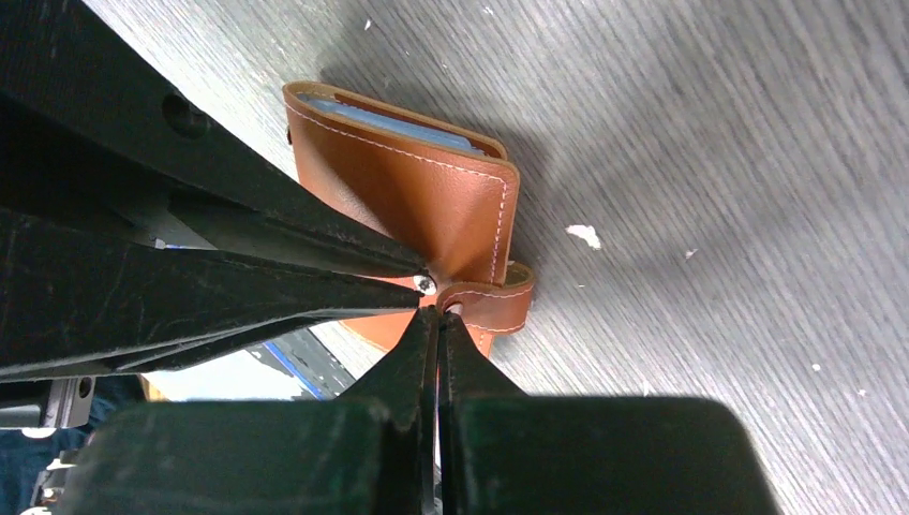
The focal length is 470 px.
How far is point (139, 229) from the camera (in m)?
0.100
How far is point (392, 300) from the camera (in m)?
0.131
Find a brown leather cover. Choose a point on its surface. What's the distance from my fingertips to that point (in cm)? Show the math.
Where the fingertips would meet: pixel (439, 319), depth ≈ 14.9 cm
Brown leather cover: pixel (427, 192), depth ≈ 12.4 cm
Ahead = object depth − fingertip depth = 12.4 − 14.9 = -2.5 cm
Right of the fingertips ≈ -0.3 cm
Down from the fingertips ≈ -3.7 cm
Total distance = √(ahead² + right² + down²) = √((-2.5)² + (-0.3)² + (-3.7)²) = 4.5 cm
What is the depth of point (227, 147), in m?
0.093
